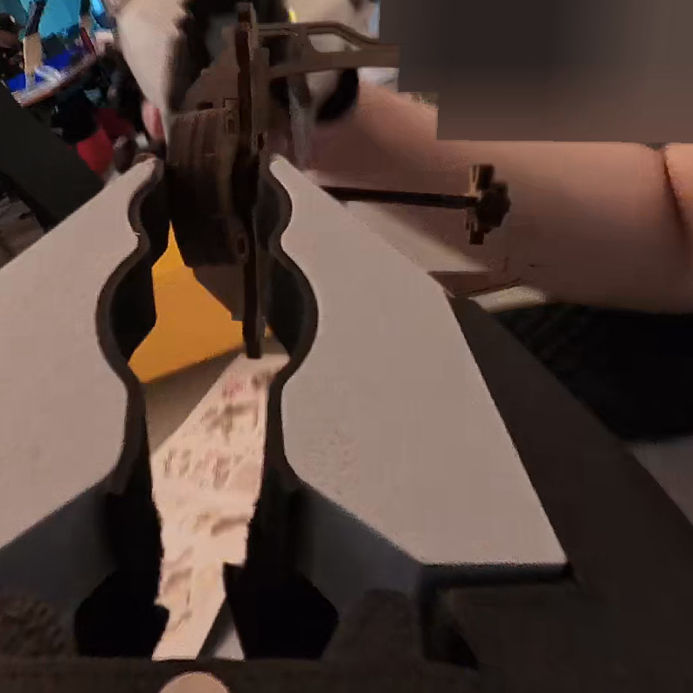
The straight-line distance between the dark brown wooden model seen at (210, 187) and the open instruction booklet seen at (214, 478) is 0.393m.
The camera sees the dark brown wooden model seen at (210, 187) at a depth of 0.128m.
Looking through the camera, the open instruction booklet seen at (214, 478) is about 0.497m away.
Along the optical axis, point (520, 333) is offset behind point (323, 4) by 0.281m.
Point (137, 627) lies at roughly 0.394m from the camera.
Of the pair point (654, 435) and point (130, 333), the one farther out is point (654, 435).
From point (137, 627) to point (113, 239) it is 0.345m.
